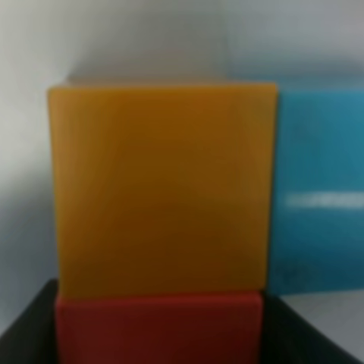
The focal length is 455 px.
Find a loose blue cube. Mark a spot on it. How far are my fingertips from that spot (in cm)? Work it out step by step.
Where the fingertips would meet: at (145, 302), depth ≈ 12.0 cm
Loose blue cube: at (322, 190), depth ≈ 9.6 cm
Ahead = object depth - fingertip depth = 9.6 - 12.0 = -2.4 cm
Right of the fingertips ≈ 3.6 cm
Down from the fingertips ≈ -3.0 cm
Straight-line distance = √(ahead² + right² + down²) = √((-2.4)² + 3.6² + (-3.0)²) = 5.3 cm
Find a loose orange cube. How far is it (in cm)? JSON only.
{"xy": [159, 190], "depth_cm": 9.0}
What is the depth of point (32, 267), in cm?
12.2
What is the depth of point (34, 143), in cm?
11.5
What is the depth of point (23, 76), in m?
0.111
